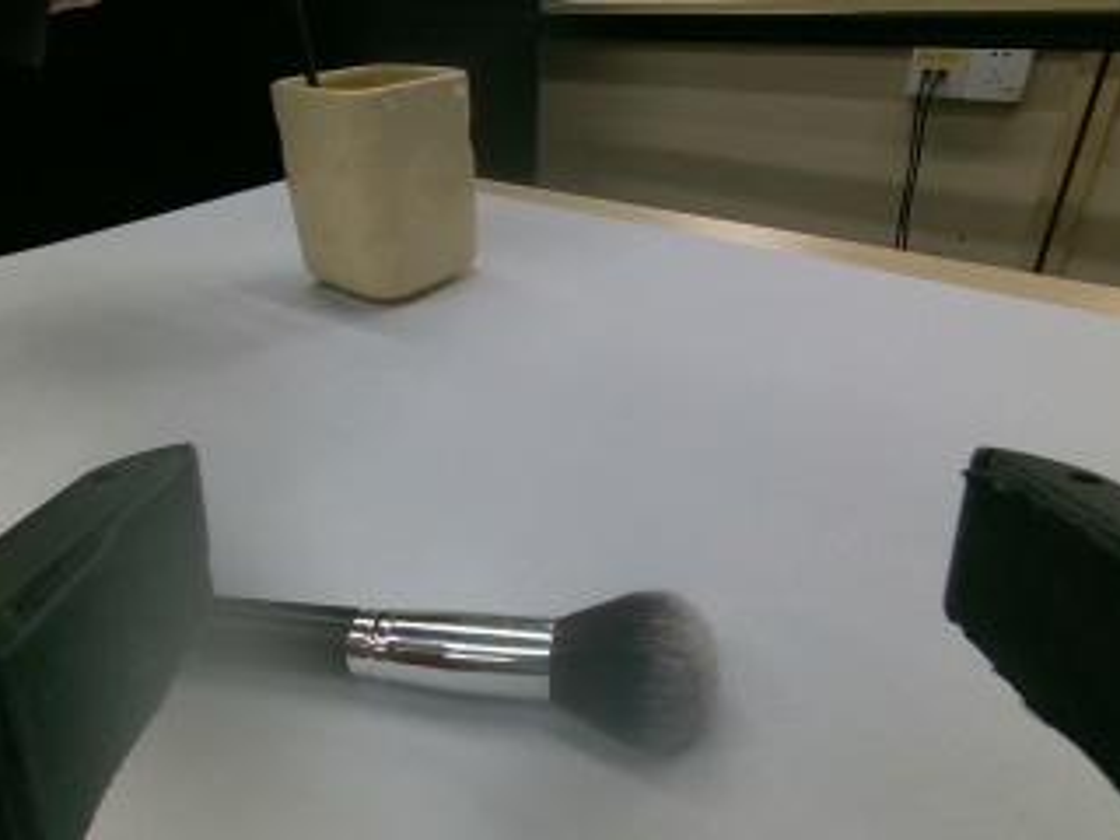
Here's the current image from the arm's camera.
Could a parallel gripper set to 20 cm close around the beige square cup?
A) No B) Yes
B)

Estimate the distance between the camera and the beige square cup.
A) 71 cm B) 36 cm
B)

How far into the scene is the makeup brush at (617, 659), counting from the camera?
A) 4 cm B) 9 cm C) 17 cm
C)

